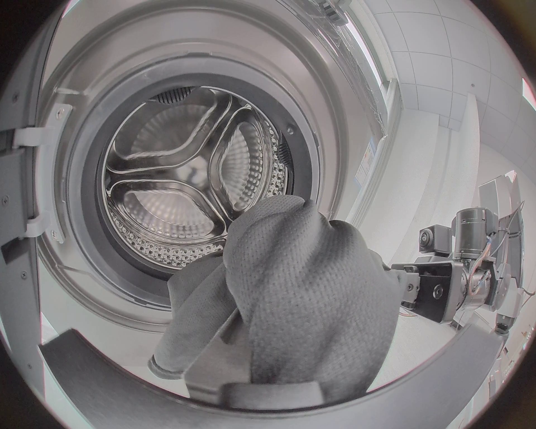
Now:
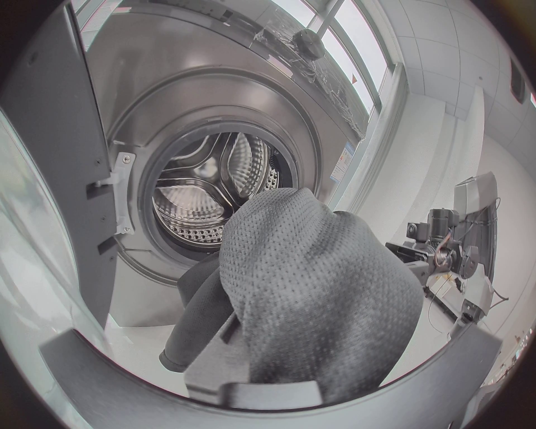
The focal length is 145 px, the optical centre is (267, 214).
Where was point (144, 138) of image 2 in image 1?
[87, 80]
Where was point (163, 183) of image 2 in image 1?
[137, 186]
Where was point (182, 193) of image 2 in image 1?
[162, 200]
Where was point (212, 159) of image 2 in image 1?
[200, 160]
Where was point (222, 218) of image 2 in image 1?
[211, 235]
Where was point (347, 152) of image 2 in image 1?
[371, 149]
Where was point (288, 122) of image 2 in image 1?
[308, 87]
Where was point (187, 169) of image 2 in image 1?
[169, 170]
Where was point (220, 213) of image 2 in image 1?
[209, 229]
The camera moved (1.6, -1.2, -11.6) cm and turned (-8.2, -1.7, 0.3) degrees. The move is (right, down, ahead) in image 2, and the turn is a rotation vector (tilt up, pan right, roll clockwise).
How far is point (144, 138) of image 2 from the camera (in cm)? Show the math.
Same point in image 1: (87, 80)
Lens distortion: too large to triangulate
Estimated depth ≈ 13.7 cm
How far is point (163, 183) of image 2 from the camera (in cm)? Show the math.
Same point in image 1: (137, 186)
Lens distortion: too large to triangulate
Estimated depth ≈ 42.0 cm
